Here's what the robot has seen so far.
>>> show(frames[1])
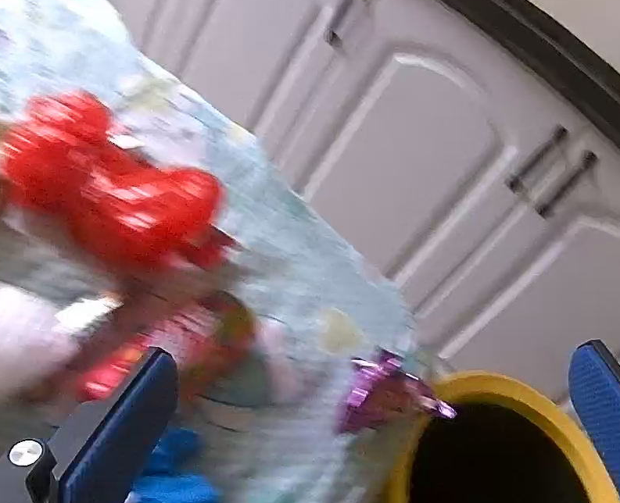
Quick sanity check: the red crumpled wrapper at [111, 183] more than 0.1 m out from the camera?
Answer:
Yes
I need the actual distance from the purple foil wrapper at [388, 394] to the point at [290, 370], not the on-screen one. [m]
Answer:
0.053
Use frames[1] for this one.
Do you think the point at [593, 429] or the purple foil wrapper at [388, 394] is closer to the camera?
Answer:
point at [593, 429]
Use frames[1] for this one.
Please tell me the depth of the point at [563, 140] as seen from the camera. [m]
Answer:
0.624
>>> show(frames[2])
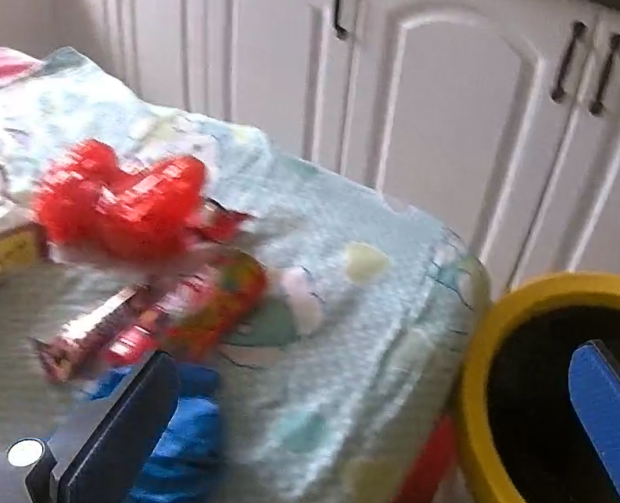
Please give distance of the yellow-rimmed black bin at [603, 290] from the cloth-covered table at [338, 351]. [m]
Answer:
0.258
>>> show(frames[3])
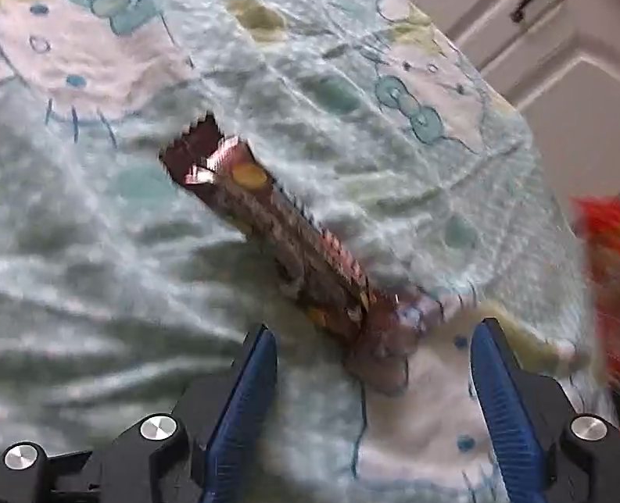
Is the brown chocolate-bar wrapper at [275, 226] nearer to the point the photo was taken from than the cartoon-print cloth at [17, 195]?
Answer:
No
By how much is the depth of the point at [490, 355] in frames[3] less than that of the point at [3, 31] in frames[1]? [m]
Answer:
0.192
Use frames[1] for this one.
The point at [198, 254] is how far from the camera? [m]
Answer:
0.266
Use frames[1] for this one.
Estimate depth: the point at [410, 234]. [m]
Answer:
0.829
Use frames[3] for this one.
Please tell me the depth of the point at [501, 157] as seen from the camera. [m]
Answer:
0.261
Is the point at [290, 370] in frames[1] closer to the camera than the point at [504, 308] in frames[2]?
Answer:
Yes
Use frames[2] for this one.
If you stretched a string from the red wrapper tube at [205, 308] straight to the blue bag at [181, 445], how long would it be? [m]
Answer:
0.077
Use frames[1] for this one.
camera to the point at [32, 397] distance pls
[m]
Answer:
0.169
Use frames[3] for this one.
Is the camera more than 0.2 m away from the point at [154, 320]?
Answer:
No
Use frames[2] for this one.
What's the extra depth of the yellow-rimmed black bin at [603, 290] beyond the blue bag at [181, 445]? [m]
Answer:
0.188
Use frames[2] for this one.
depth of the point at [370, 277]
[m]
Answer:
0.284
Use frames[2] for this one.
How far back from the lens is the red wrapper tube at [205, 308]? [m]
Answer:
0.227
